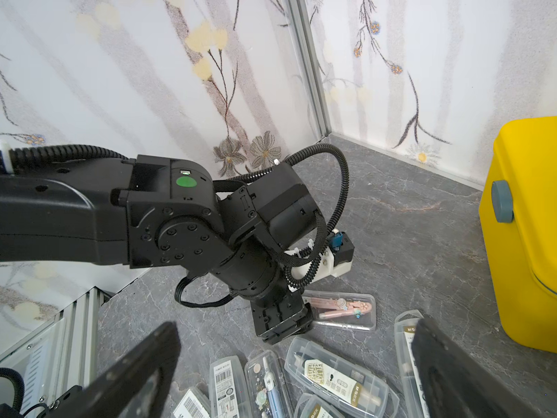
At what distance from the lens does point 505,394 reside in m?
0.06

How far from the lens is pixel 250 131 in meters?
0.64

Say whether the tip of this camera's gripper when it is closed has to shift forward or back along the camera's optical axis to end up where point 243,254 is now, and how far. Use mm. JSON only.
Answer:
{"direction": "forward", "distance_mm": 121}

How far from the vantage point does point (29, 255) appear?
0.16m

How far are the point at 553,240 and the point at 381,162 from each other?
1.295 feet

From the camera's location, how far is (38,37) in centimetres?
38.9

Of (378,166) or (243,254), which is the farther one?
(378,166)

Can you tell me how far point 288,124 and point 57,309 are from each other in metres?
0.72

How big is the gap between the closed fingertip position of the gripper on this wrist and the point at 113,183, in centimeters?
15.1

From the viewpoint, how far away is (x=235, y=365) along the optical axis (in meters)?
0.35

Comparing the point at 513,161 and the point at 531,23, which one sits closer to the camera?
the point at 513,161

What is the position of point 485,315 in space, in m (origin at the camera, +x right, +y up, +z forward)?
(0.270, -0.129, 0.294)

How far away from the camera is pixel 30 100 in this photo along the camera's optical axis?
0.42 meters

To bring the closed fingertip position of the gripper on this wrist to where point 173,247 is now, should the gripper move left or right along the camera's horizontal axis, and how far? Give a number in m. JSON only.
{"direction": "left", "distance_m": 0.084}

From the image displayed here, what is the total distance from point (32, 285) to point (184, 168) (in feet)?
1.92

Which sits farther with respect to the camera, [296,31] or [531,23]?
[296,31]

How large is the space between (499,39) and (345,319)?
1.419 feet

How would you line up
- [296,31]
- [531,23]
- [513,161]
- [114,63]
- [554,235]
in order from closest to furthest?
[554,235] → [513,161] → [531,23] → [114,63] → [296,31]

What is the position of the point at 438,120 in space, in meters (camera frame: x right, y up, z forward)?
(0.311, 0.160, 0.435)

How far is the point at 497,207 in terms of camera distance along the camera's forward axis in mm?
251

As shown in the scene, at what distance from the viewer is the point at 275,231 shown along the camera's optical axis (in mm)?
213

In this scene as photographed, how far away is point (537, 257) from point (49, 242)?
0.37 meters

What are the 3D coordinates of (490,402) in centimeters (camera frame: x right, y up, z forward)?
(5.4, -4.6, 5.8)

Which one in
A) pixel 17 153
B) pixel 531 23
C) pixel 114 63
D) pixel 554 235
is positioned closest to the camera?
pixel 17 153

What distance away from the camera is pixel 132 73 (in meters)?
0.47

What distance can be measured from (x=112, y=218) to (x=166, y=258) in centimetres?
4.7

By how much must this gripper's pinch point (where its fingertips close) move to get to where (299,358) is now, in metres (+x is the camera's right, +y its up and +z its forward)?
(0.024, -0.140, 0.225)
